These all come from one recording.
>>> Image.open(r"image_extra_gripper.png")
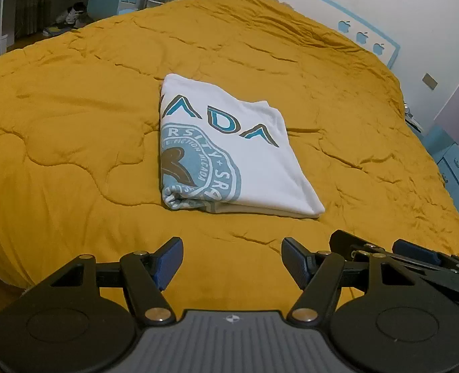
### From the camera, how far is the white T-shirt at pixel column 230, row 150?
approximately 37.5 cm

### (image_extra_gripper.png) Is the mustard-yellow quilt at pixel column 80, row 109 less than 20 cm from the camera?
no

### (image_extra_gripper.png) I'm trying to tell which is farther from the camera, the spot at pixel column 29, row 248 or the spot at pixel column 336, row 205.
the spot at pixel column 336, row 205

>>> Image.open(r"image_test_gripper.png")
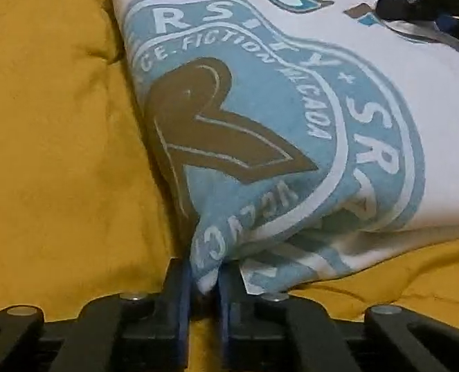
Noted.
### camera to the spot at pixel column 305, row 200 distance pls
approximately 16.8 cm

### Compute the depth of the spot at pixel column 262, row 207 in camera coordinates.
approximately 15.7 cm

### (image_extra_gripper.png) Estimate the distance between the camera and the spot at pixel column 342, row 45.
approximately 139.8 cm

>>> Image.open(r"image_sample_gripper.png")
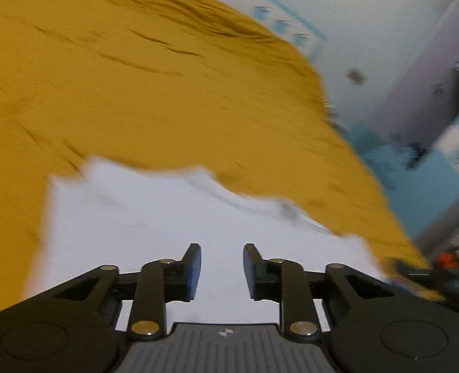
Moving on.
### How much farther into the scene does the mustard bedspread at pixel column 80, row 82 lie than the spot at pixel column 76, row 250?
approximately 18.6 cm

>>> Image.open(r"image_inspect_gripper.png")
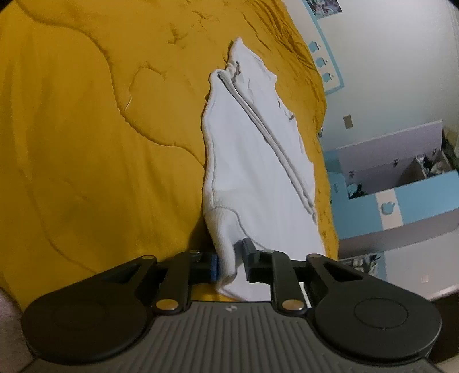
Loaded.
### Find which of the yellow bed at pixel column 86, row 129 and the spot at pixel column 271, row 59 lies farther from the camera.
the spot at pixel column 271, row 59

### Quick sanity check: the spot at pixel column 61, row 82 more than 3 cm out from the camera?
yes

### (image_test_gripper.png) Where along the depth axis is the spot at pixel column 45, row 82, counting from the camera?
approximately 21.2 cm

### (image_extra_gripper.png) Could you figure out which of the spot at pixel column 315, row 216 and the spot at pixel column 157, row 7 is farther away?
the spot at pixel column 157, row 7

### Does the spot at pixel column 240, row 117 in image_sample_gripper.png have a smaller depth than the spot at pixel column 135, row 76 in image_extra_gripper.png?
no

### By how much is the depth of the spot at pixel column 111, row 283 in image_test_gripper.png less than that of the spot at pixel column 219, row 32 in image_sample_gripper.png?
111.3 cm

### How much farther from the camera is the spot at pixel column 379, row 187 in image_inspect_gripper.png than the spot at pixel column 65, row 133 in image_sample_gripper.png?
189.5 cm

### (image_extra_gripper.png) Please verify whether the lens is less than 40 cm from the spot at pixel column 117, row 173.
yes

